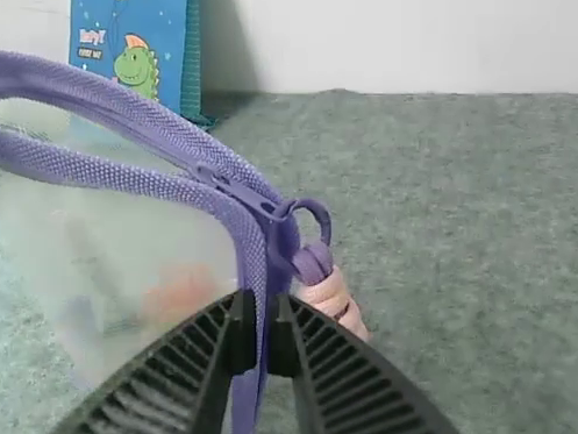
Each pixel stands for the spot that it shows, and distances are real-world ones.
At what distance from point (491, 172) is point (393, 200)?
76 millimetres

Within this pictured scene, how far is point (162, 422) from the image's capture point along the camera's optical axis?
0.086 metres

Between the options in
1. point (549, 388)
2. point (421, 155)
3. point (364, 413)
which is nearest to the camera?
point (364, 413)

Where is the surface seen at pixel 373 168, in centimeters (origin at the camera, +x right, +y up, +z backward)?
(7.2, 4.1, -44.0)

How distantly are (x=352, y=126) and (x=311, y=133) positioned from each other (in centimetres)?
4.2

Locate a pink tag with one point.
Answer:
(330,300)

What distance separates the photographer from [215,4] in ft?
1.863

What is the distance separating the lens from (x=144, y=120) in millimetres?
155

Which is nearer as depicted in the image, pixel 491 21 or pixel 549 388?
pixel 549 388

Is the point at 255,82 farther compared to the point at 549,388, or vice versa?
the point at 255,82

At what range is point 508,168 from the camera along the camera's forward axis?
0.390 meters

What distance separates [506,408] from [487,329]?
1.86 inches

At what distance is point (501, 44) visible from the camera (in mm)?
444

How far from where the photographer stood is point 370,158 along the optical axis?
45.2cm

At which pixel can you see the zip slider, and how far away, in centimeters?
(252, 199), 13.8 centimeters

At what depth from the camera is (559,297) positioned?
29.6 cm

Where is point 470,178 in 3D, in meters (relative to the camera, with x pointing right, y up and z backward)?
(0.138, 0.029, -0.394)

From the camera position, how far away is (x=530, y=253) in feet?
1.068

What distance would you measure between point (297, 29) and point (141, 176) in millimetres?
440
